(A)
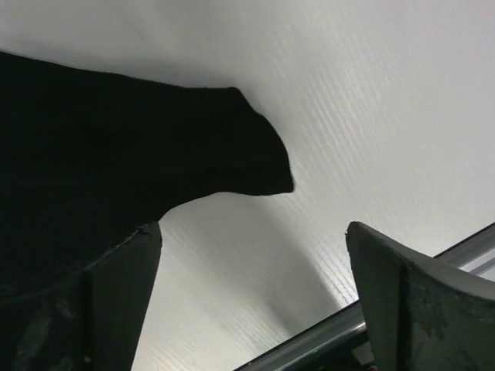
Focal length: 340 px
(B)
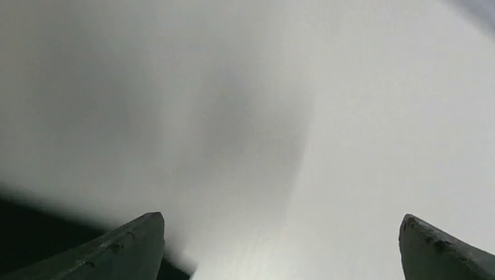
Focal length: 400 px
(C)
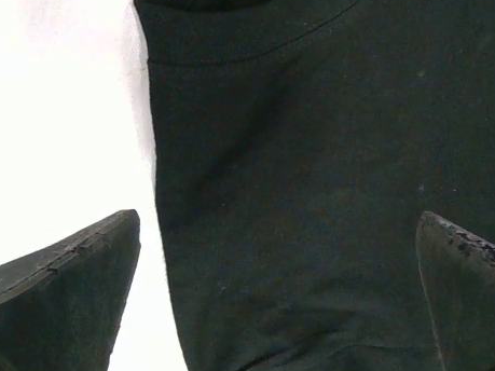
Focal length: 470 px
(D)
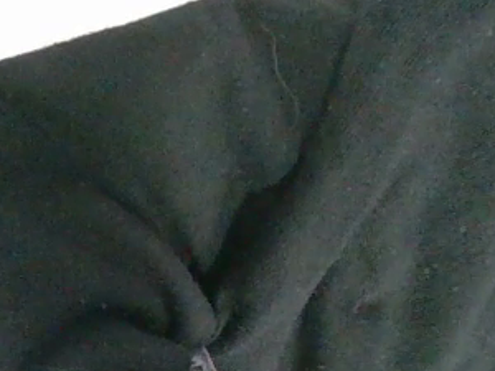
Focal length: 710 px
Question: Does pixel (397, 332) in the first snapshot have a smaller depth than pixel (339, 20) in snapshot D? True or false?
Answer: true

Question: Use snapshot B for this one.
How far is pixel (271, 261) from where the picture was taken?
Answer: 204 mm

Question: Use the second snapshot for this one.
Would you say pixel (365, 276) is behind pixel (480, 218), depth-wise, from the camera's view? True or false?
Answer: false

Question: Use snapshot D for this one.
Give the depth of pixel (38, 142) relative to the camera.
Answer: 122 mm

